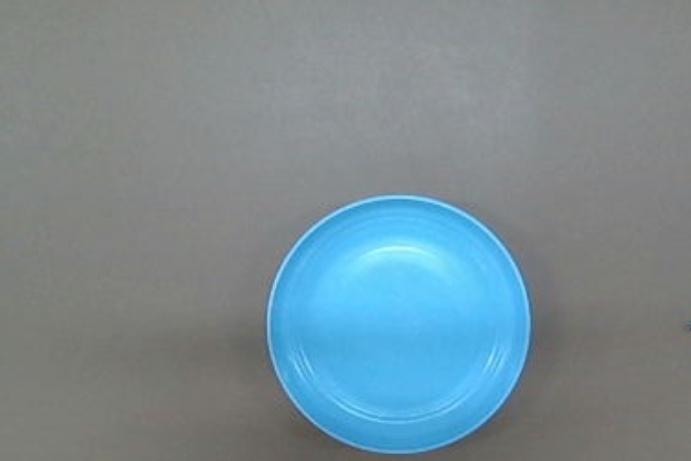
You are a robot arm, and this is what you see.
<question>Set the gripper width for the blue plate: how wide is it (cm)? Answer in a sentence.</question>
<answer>Width-wise, the blue plate comes in at 19.7 centimetres.</answer>
